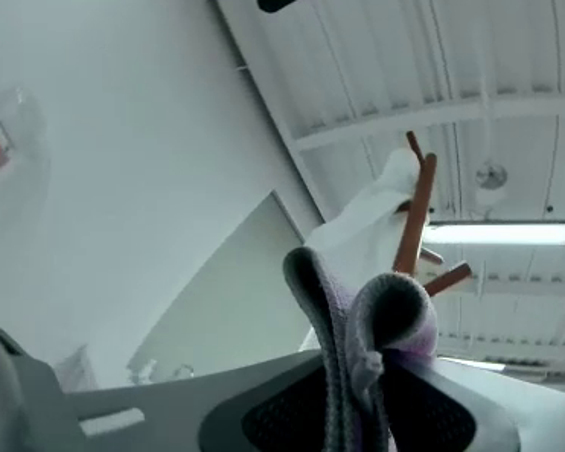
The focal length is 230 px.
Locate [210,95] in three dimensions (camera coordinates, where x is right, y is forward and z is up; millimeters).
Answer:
(-549, 1591, 911)

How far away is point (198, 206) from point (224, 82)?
3.083 ft

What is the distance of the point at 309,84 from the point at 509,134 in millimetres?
1516

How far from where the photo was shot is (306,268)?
107 mm

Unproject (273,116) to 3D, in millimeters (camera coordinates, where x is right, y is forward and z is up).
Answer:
(-106, 1811, 869)

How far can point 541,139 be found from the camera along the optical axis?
82.4 centimetres

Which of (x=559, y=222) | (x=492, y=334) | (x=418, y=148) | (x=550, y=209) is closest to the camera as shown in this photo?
(x=418, y=148)

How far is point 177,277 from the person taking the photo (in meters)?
1.413

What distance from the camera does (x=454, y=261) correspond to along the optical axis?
189.5 cm

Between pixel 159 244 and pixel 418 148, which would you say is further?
pixel 159 244

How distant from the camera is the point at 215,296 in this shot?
162.4 cm

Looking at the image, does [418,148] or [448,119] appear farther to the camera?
[448,119]

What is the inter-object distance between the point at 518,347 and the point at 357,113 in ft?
13.025

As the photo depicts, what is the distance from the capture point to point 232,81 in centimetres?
170.7

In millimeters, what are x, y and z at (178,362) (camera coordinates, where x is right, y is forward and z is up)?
(-708, 1371, -837)

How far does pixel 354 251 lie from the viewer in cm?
29.7

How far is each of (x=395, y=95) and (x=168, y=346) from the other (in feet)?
7.165

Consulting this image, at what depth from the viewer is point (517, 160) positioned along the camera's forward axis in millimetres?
1014

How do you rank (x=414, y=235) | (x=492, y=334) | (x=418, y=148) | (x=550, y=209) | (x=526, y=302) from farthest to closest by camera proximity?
(x=492, y=334) > (x=526, y=302) > (x=550, y=209) > (x=418, y=148) > (x=414, y=235)

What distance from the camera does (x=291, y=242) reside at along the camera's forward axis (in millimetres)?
2259

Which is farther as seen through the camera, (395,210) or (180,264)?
(180,264)

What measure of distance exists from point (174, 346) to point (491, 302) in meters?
3.166

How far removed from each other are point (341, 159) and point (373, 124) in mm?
568
